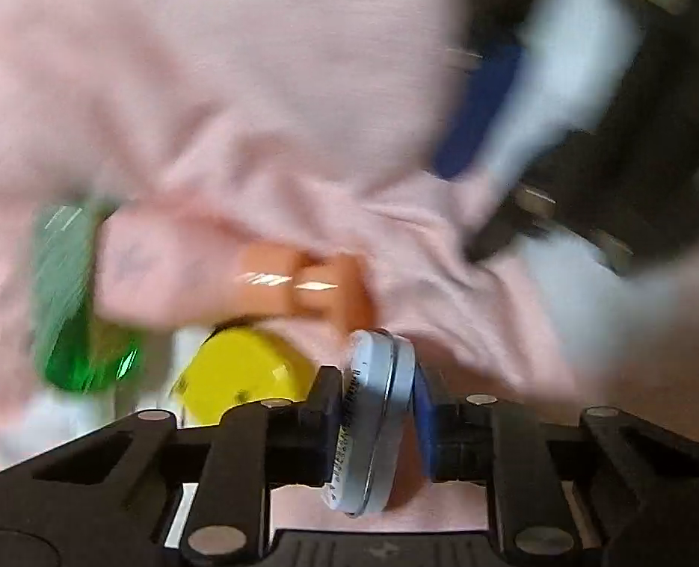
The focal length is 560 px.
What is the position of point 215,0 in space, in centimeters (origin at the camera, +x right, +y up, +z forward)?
(-4.6, 9.3, 16.9)

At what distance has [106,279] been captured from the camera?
0.200 metres

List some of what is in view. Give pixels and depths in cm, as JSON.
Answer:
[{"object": "small round silver tin", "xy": [374, 420], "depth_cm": 14.1}, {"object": "pink blanket", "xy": [194, 9], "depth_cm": 17.3}]

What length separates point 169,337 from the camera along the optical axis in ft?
0.753

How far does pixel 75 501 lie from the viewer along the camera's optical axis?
0.212ft

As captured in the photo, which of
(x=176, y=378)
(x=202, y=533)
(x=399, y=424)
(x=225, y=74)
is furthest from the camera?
(x=176, y=378)

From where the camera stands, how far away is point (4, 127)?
0.203 meters

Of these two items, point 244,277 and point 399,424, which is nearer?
point 399,424

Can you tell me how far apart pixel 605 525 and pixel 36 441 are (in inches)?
9.41

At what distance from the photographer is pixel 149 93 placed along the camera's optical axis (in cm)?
20.2

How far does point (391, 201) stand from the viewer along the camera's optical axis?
7.12 inches

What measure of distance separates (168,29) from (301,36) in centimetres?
5.5

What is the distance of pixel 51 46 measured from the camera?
19.5 cm

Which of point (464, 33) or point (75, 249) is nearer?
point (464, 33)

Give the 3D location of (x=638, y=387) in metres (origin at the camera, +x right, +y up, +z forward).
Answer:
(0.077, -0.029, 0.137)

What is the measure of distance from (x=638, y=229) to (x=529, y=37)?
0.224ft

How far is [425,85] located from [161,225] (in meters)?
0.105

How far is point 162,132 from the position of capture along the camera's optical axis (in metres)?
0.208
